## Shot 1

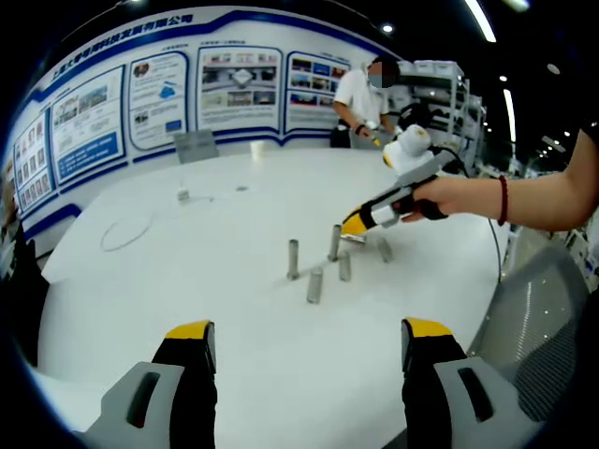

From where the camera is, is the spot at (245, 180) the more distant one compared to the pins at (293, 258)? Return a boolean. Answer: true
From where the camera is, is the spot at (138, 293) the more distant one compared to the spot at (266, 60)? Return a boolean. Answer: false
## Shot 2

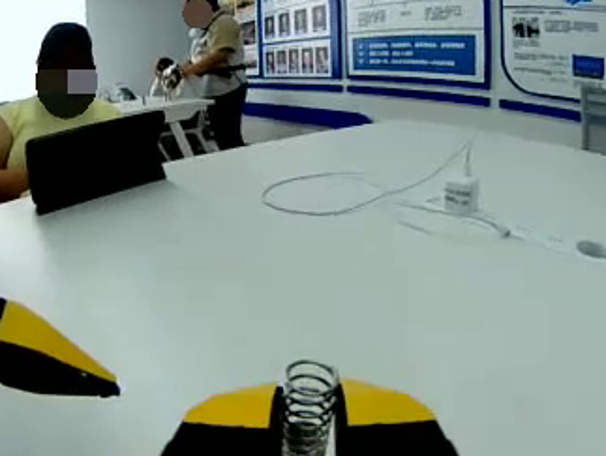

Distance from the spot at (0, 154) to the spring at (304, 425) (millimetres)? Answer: around 1015 mm
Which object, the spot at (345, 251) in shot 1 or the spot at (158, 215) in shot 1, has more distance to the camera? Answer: the spot at (158, 215) in shot 1
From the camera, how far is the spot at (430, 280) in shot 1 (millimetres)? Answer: around 257 mm
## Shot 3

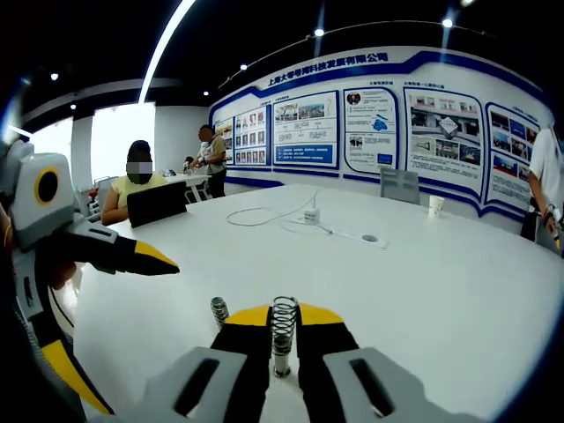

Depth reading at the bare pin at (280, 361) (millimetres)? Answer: around 115 mm
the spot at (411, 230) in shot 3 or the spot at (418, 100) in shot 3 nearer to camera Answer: the spot at (411, 230) in shot 3
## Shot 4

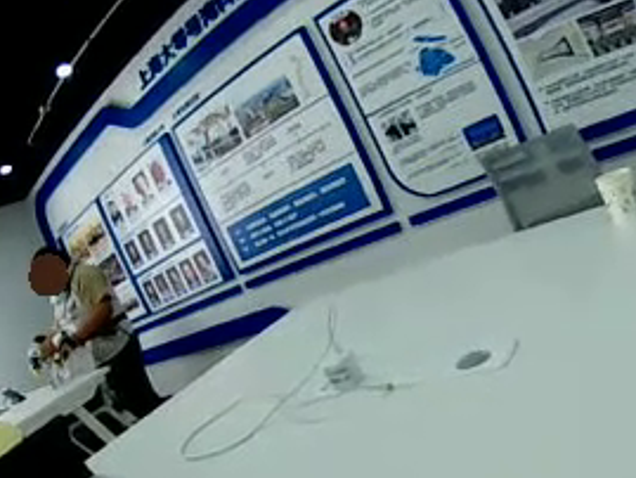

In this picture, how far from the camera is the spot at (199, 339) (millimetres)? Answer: around 3686 mm
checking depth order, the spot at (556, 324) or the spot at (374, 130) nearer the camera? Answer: the spot at (556, 324)
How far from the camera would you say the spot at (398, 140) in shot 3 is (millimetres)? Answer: around 1614 mm
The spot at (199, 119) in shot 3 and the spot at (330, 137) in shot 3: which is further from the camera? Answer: the spot at (199, 119) in shot 3
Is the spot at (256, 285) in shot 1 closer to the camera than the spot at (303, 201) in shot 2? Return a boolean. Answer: true
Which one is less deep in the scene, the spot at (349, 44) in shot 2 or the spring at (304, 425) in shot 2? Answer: the spring at (304, 425) in shot 2
